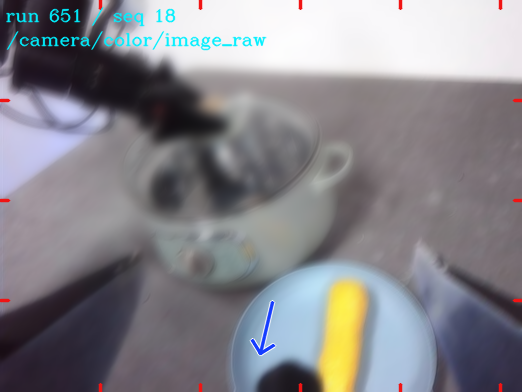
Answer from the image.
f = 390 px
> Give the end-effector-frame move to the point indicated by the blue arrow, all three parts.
Left 0.9 in / down 9.4 in / forward 8.0 in.
